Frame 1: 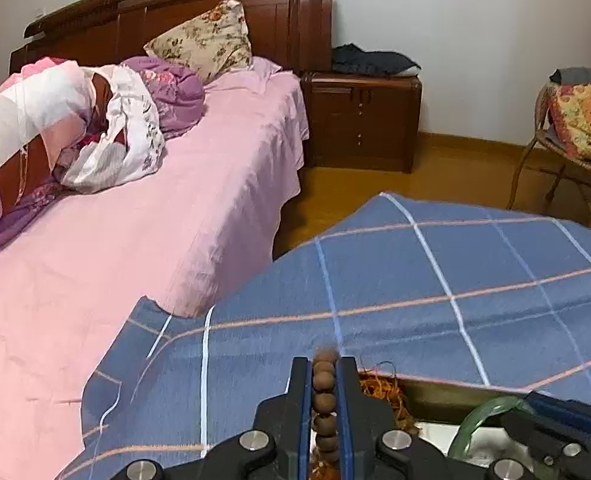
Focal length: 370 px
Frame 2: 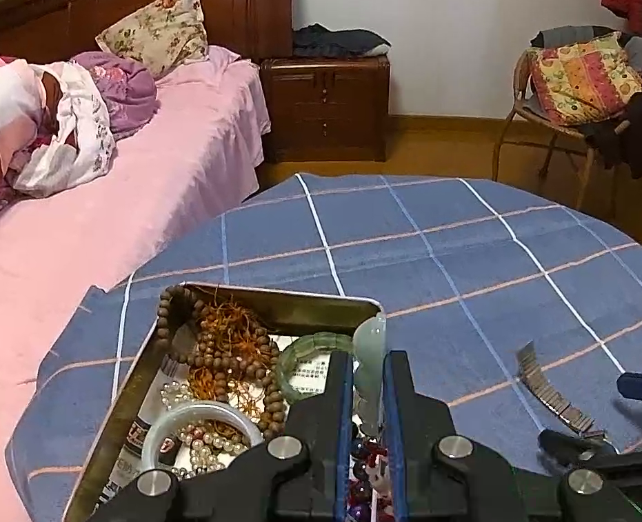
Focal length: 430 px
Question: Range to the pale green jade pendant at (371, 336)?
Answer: I'd say 13 centimetres.

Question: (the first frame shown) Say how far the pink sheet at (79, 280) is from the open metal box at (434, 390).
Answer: My estimate is 55 centimetres.

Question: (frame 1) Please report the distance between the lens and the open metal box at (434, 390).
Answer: I'd estimate 17 centimetres.

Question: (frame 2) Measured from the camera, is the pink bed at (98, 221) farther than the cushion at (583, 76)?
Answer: No.

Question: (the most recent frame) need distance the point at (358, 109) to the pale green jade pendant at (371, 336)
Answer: ~172 centimetres

